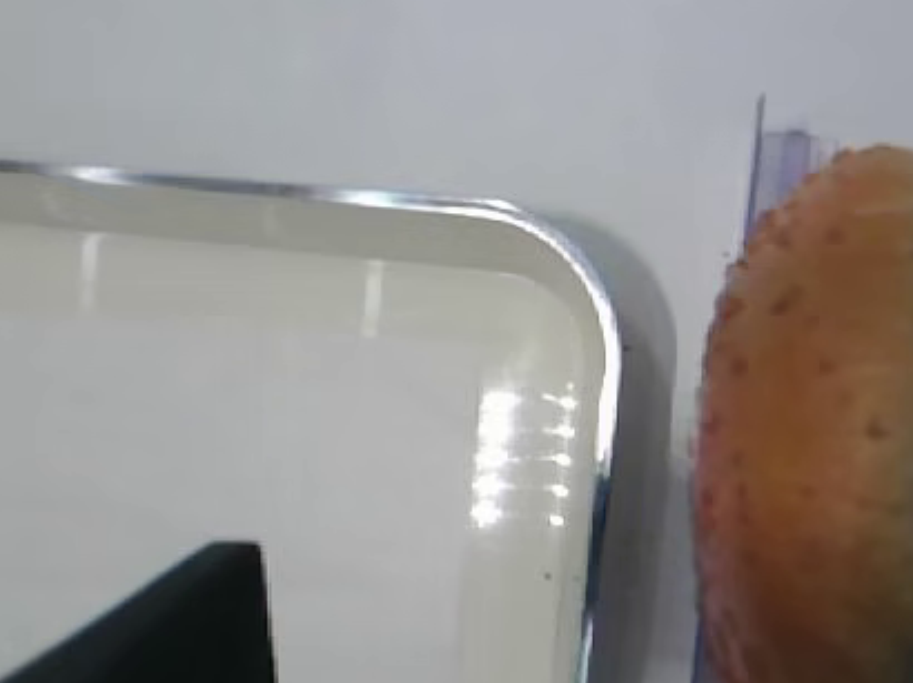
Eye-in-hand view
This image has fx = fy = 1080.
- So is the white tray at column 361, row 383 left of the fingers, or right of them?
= left
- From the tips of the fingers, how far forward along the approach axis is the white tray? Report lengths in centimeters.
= 10.5
